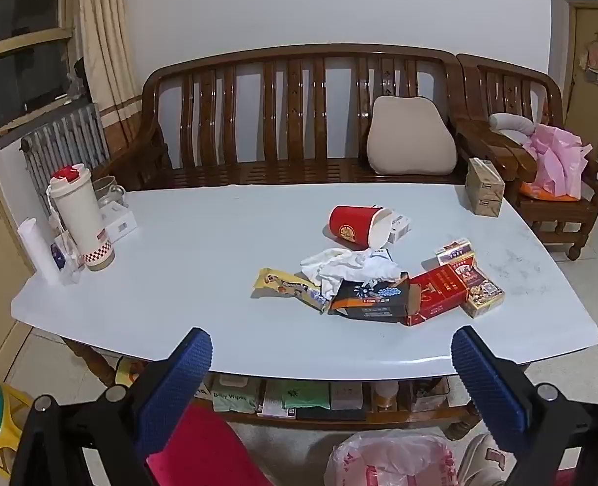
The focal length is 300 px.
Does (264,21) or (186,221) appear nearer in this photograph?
(186,221)

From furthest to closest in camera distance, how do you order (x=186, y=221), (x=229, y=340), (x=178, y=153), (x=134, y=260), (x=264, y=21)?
(x=178, y=153) → (x=264, y=21) → (x=186, y=221) → (x=134, y=260) → (x=229, y=340)

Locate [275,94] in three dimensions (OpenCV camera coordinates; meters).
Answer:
(-0.131, -0.746, 1.380)

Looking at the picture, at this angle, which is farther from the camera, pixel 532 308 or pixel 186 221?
pixel 186 221

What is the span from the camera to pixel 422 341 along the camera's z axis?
1.050ft

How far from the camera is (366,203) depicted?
1.953 ft

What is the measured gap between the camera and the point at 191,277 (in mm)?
456

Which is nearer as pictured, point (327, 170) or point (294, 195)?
point (294, 195)

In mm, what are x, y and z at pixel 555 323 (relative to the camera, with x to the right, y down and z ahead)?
(351, 113, 294)

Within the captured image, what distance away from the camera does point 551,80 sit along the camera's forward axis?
3.417 ft

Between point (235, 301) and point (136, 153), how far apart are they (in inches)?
48.38

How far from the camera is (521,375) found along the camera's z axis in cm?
6.5

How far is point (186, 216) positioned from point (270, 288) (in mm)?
303

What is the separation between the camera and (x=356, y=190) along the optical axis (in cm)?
64.3

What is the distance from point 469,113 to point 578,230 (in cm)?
79.6

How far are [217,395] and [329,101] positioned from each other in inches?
53.61

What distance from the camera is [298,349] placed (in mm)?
337

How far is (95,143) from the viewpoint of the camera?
1.142m

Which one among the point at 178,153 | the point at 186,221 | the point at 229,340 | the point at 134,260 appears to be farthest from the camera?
the point at 178,153

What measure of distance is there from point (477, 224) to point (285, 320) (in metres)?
0.402

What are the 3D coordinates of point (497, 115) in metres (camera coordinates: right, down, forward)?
(0.928, -0.621, 1.112)

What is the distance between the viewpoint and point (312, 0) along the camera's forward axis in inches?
43.98

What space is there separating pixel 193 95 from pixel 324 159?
80.2 centimetres
